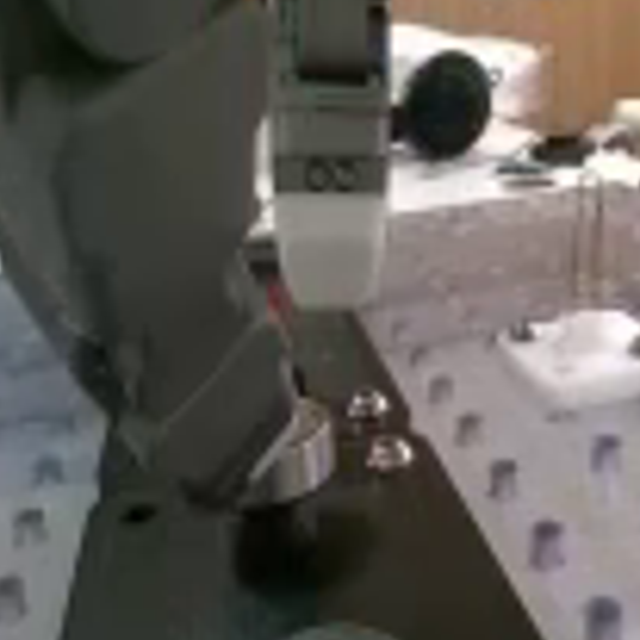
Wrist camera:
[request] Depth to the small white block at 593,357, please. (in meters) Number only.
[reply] 0.211
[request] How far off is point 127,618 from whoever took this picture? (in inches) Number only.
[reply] 5.5
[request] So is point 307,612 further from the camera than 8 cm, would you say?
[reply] Yes.
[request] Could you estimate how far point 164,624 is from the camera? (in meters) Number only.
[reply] 0.137
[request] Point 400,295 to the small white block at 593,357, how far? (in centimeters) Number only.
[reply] 10.5
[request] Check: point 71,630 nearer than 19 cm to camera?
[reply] Yes.
